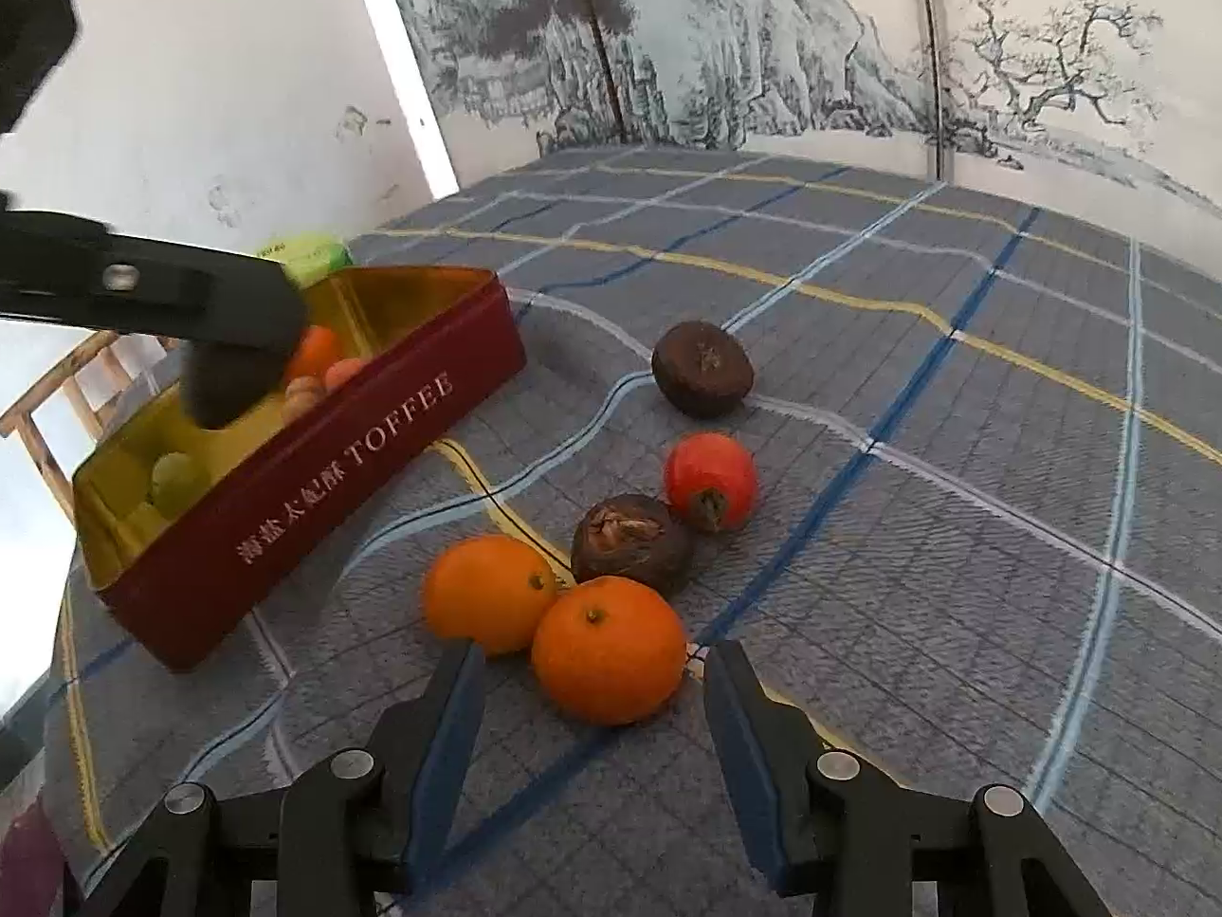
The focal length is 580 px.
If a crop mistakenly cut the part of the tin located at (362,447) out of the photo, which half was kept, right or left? right
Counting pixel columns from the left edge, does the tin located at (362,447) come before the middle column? yes
